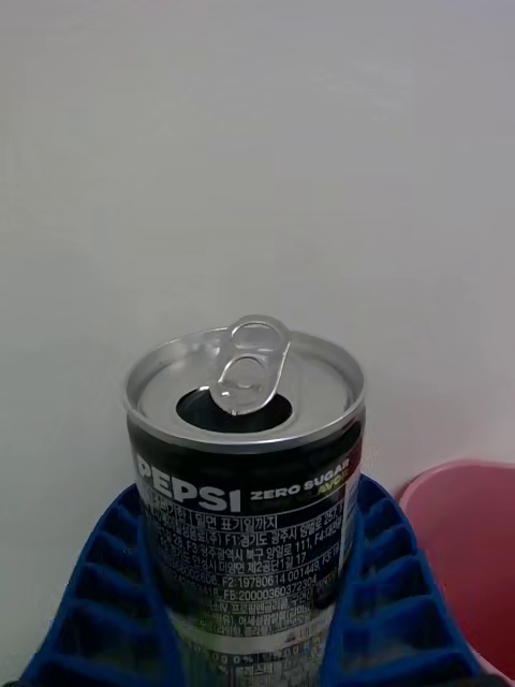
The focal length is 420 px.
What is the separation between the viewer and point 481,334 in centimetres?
25.7

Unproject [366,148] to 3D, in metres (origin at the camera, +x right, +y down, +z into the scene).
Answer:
(0.046, -0.082, 0.175)

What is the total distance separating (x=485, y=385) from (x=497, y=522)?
11.5cm

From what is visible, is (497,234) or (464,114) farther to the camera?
(497,234)

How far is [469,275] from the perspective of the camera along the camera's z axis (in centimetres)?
23.1

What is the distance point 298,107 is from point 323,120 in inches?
0.47

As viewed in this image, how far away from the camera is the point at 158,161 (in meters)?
0.144

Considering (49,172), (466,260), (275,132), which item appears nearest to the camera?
(49,172)

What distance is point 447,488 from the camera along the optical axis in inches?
11.86

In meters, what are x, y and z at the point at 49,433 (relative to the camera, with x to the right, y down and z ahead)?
(-0.082, 0.035, 0.168)

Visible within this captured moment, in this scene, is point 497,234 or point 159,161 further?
point 497,234

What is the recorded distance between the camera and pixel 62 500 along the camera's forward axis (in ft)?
0.599

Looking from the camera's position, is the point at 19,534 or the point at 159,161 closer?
the point at 159,161

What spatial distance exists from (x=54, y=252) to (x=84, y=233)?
0.47 inches

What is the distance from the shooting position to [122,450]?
0.185 meters

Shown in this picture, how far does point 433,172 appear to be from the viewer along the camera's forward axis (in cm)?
19.3

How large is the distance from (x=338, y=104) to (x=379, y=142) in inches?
1.00

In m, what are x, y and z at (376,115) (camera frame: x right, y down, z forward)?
(0.049, -0.094, 0.170)

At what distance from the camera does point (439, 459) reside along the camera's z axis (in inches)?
11.68

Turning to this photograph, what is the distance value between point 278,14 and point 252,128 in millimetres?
36

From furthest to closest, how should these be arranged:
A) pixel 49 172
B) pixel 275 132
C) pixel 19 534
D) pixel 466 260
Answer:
pixel 466 260 → pixel 19 534 → pixel 275 132 → pixel 49 172

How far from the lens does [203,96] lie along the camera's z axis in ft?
0.467

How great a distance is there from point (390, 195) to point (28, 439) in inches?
7.26
